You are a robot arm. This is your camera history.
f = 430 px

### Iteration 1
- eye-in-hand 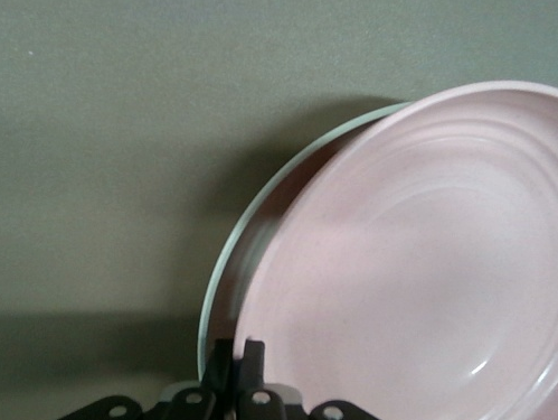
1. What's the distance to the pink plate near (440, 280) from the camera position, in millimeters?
199 mm.
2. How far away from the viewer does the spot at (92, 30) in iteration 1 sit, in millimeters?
147 mm.
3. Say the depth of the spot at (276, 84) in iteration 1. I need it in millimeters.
171 mm.

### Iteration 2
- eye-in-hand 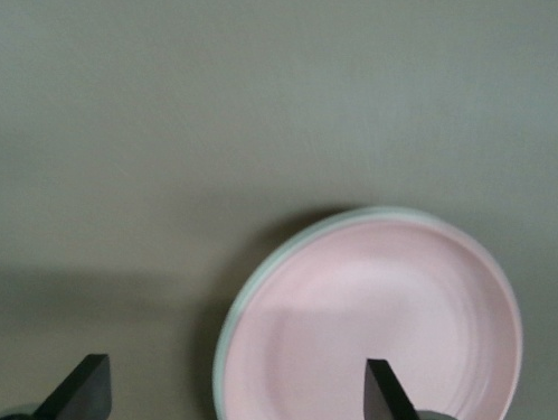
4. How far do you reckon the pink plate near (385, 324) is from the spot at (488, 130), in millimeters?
145 mm.
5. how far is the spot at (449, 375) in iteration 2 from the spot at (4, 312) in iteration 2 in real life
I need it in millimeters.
280 mm.
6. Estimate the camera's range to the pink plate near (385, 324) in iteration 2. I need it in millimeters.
278 mm.
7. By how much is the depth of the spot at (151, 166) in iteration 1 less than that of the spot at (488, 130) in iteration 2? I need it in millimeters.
127 mm.
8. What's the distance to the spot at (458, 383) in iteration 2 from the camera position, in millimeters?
300 mm.
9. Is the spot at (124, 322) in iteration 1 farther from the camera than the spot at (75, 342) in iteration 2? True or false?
False.
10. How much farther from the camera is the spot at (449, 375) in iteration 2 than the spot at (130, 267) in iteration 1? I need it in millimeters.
127 mm.
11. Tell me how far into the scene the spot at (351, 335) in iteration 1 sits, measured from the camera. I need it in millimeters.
193 mm.
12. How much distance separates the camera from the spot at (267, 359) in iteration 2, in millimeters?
256 mm.
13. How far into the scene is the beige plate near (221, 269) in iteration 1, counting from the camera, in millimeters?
169 mm.
